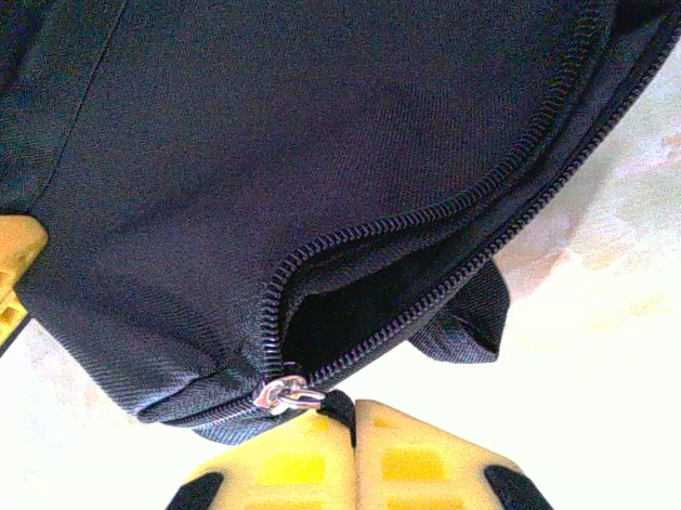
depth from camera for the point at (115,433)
The camera sees the point at (115,433) at a depth of 25.9 cm.
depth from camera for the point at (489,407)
The camera sees the point at (489,407) at a depth of 16.9 cm.
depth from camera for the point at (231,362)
The camera sees the point at (231,362) at a depth of 14.0 cm.
